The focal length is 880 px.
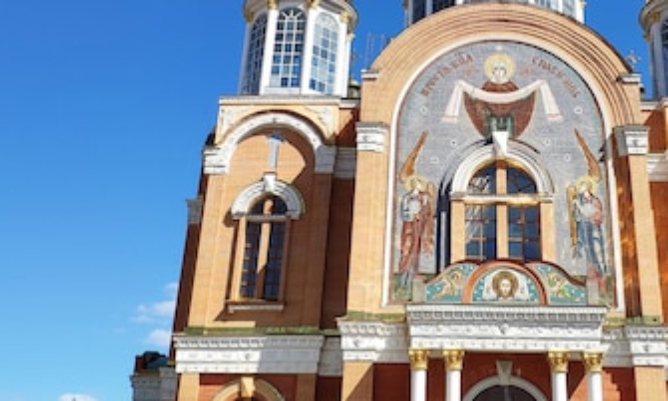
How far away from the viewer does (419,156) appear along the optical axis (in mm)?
22290

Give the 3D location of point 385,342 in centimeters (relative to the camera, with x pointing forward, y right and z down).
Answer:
(2011, 118, 318)

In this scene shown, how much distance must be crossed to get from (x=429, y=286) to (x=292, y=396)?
437 cm

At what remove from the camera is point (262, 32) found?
85.1 feet

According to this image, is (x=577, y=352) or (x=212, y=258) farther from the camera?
(x=212, y=258)

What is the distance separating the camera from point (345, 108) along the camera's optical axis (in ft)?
78.1

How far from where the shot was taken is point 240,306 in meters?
21.8

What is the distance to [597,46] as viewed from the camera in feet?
74.8

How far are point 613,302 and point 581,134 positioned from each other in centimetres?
442

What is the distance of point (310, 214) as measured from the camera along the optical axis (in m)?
22.5

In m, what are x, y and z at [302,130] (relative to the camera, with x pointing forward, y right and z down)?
(23.46, -0.83, -1.85)

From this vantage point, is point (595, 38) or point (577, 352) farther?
point (595, 38)

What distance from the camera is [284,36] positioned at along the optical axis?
25.5 metres

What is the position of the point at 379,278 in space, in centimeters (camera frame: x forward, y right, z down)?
(2095, 109, 182)

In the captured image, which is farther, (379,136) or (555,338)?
(379,136)

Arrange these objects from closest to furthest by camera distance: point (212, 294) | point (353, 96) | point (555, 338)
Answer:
point (555, 338) < point (212, 294) < point (353, 96)

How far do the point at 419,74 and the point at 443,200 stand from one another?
3673 millimetres

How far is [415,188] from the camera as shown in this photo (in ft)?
71.9

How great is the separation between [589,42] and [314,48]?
25.5ft

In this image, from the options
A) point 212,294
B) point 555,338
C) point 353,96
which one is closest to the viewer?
point 555,338

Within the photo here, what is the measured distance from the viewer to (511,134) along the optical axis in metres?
22.1

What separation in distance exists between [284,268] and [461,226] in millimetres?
4513

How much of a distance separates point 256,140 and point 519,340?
9.05 m
